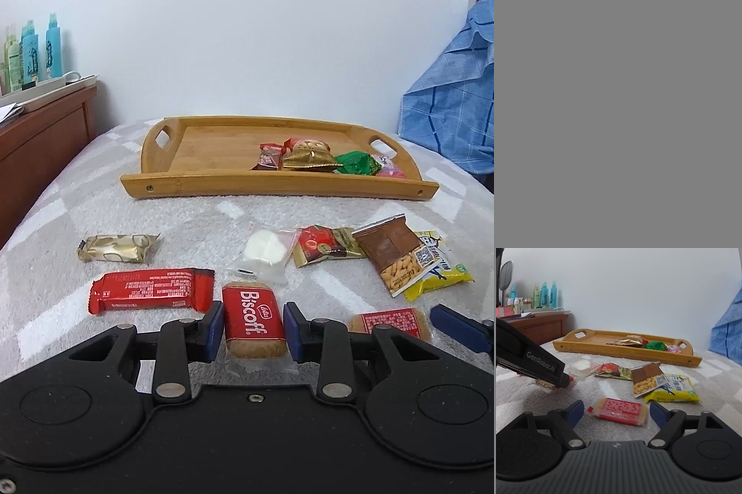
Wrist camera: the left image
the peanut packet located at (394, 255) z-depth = 215 millimetres.
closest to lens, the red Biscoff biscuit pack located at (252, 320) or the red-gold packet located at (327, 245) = The red Biscoff biscuit pack.
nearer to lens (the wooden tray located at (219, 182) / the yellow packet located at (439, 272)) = The yellow packet.
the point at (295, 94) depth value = 636 millimetres.
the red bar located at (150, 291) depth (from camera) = 184 millimetres.
